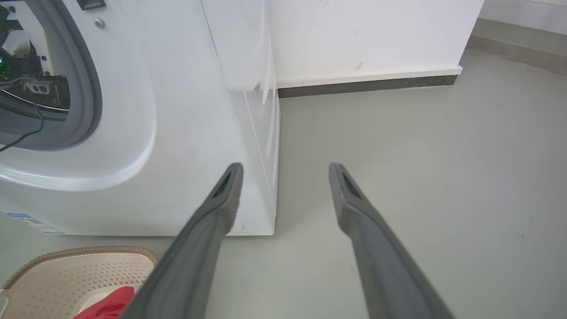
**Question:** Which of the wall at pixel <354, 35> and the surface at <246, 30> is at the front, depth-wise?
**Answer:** the surface at <246, 30>

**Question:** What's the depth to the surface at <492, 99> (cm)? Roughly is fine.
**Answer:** 75 centimetres

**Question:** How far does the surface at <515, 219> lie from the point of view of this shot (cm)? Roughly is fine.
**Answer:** 47 centimetres

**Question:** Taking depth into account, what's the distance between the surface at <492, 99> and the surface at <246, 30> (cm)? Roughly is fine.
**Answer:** 92 centimetres

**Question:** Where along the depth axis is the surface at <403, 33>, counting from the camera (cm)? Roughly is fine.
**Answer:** 70 centimetres

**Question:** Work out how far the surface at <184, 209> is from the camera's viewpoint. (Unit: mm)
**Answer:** 400 millimetres

